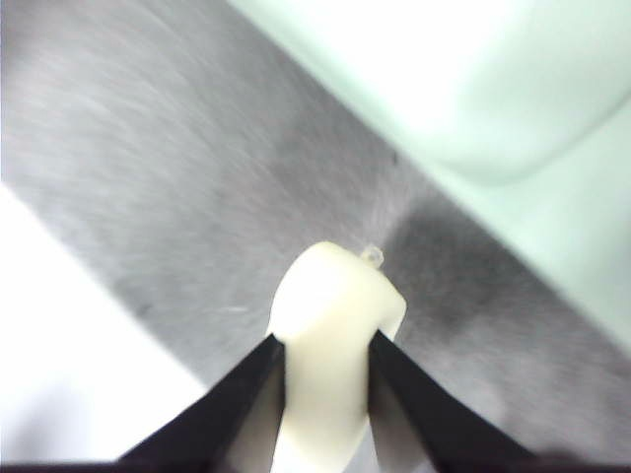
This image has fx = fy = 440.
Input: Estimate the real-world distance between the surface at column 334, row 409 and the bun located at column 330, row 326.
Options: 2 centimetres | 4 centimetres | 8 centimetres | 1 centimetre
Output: 2 centimetres
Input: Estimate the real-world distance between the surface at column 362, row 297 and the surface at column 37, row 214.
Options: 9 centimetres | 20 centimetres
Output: 20 centimetres
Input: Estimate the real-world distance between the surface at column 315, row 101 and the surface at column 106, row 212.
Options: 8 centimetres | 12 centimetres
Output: 12 centimetres
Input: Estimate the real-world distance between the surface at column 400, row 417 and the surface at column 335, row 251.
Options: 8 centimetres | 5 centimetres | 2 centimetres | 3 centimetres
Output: 5 centimetres
